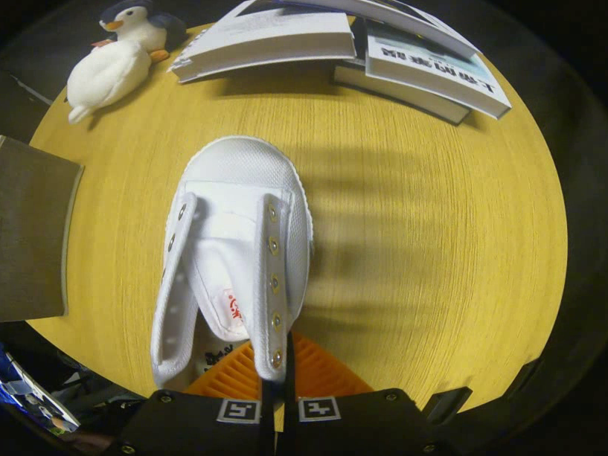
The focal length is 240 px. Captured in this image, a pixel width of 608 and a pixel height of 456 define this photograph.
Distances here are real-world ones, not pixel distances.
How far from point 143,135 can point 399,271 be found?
14.05 inches

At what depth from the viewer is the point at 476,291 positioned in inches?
7.61

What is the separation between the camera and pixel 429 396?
0.555 ft

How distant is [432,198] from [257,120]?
207 mm

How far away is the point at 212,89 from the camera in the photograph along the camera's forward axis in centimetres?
26.1

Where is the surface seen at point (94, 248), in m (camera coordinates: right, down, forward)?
(-0.265, 0.026, 0.226)

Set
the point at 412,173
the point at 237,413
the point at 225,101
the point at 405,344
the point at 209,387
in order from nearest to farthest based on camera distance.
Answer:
the point at 237,413 → the point at 209,387 → the point at 405,344 → the point at 412,173 → the point at 225,101

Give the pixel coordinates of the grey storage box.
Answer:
[18,230]

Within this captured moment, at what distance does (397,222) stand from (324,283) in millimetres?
91

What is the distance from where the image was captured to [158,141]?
0.817 feet

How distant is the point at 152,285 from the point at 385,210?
24.7 cm

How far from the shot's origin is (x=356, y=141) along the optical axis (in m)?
0.233

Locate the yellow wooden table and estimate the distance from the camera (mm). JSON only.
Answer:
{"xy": [428, 260], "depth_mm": 204}

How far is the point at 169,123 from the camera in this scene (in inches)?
10.00

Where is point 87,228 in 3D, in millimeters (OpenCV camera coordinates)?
(-289, -4, 233)

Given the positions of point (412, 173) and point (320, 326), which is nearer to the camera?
point (320, 326)

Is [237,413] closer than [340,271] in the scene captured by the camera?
Yes

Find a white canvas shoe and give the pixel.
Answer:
[234,245]

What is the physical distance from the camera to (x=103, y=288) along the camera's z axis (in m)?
0.216

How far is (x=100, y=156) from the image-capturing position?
25.5 cm

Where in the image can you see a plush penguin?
(119, 56)
